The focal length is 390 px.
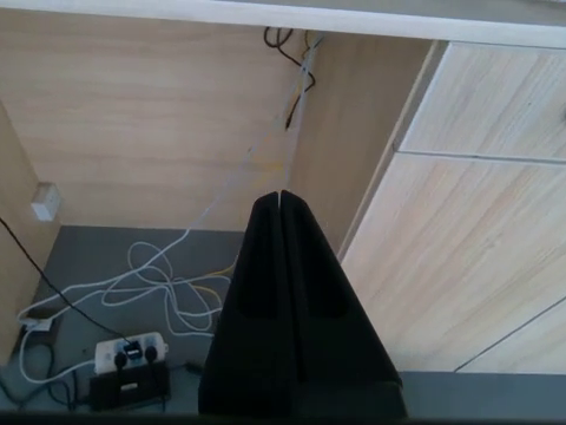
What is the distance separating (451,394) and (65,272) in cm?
109.0

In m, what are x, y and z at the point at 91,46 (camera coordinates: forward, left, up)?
(0.784, 0.386, 0.335)

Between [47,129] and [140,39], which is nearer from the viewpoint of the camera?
[140,39]

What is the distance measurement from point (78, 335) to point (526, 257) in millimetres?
1011

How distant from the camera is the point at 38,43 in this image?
770 millimetres

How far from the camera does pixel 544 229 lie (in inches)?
22.36

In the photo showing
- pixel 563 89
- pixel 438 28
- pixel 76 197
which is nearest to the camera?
pixel 438 28

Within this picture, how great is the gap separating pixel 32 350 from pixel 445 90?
1.08 meters

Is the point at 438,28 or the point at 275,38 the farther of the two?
the point at 275,38

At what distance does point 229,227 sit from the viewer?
1.25m

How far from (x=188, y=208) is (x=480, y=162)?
0.87 m

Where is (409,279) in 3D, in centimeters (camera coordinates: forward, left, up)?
(65.4, -20.6, -10.9)

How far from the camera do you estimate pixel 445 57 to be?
36.8 centimetres

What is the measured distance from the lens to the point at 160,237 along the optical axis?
1209mm

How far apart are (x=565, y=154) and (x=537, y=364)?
0.77 m

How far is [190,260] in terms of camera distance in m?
1.18

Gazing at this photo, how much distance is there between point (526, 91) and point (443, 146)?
0.282 ft

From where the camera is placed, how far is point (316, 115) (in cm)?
79.5

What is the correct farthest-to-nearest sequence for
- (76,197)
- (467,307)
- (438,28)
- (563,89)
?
(76,197) → (467,307) → (563,89) → (438,28)

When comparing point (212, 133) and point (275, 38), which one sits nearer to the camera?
point (275, 38)

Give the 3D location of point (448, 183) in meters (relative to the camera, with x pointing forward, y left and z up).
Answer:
(0.478, -0.194, 0.033)

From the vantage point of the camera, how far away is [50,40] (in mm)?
768

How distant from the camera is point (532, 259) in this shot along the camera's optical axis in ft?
2.07
